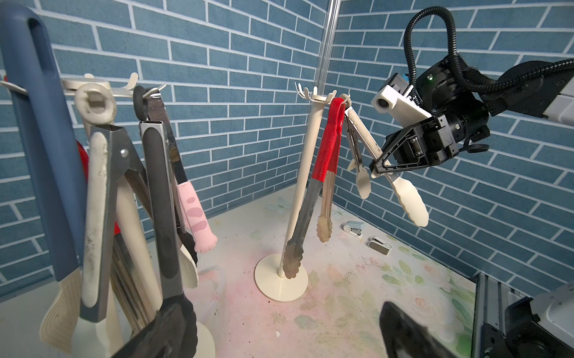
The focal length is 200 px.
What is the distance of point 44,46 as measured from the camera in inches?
4.33

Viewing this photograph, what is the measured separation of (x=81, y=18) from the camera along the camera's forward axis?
340mm

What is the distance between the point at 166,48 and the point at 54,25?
167mm

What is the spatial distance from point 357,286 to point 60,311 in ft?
1.80

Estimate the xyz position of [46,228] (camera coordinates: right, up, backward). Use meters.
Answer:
(-0.174, -0.025, -0.148)

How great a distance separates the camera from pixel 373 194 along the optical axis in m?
0.82

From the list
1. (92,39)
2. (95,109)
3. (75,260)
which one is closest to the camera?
(95,109)

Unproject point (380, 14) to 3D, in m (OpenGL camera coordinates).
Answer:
(0.322, 0.536, -0.647)

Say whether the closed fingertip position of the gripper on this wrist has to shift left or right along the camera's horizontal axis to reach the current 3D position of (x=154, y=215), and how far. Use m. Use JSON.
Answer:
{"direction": "left", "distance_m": 0.102}

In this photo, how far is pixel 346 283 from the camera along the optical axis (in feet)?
1.75

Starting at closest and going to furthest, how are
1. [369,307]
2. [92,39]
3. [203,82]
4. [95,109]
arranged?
[95,109] → [92,39] → [369,307] → [203,82]

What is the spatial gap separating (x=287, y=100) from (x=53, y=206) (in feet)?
2.40

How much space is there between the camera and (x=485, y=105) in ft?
1.01

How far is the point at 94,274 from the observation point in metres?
0.14

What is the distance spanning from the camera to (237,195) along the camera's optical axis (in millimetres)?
781

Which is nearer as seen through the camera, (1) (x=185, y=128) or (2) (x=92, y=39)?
(2) (x=92, y=39)

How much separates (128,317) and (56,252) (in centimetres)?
9.8

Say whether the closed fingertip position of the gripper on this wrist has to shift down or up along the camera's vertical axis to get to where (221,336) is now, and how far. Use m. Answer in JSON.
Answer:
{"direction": "down", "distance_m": 0.213}

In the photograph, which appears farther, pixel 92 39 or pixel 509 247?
pixel 509 247

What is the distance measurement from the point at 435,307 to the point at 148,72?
0.86 metres

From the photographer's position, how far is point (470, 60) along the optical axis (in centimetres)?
53.7

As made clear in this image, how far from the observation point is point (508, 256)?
1.928ft

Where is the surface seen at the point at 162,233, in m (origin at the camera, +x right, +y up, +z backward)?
(-0.097, -0.032, -0.165)

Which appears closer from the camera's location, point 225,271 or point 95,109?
point 95,109

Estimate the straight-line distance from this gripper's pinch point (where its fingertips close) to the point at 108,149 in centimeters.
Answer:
13.9

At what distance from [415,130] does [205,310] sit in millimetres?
501

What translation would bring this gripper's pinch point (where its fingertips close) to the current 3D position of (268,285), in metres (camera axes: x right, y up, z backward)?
(-0.029, -0.164, -0.397)
